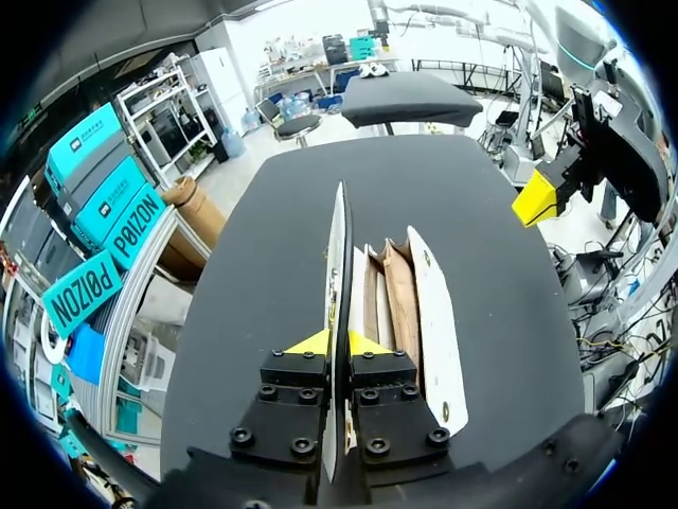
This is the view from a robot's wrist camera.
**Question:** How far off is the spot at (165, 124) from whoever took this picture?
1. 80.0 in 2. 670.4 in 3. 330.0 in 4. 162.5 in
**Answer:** 1. 80.0 in

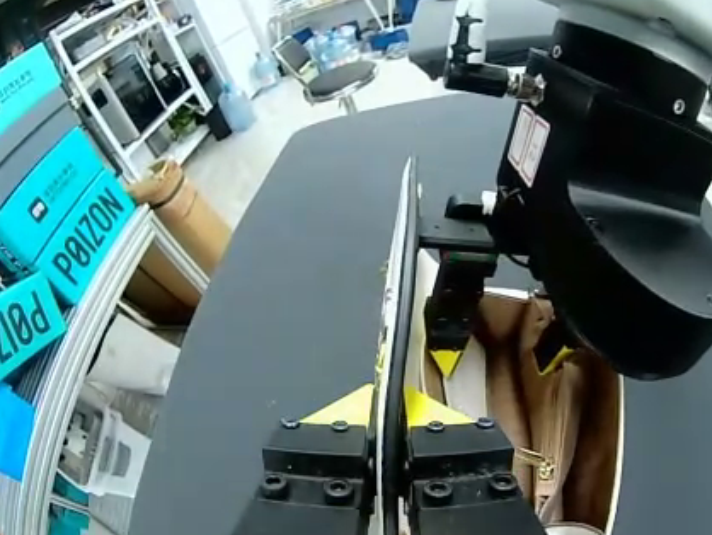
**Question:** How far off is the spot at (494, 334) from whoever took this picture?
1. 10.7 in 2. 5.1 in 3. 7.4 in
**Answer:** 1. 10.7 in

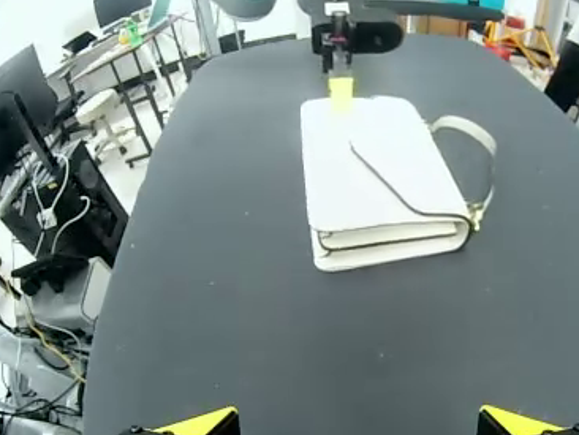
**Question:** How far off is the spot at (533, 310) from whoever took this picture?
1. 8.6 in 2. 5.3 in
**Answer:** 1. 8.6 in

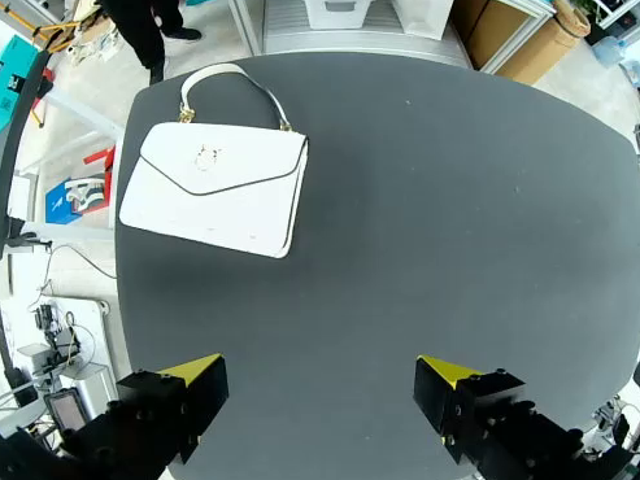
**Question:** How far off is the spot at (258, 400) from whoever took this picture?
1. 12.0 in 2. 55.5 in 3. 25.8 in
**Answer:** 1. 12.0 in

